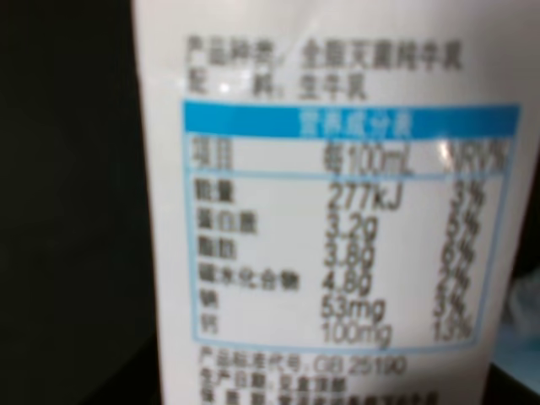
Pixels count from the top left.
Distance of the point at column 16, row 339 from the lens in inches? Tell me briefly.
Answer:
10.2 inches.
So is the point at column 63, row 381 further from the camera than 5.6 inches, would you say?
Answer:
Yes.
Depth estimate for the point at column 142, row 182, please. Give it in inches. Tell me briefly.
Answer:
It's roughly 9.5 inches from the lens.
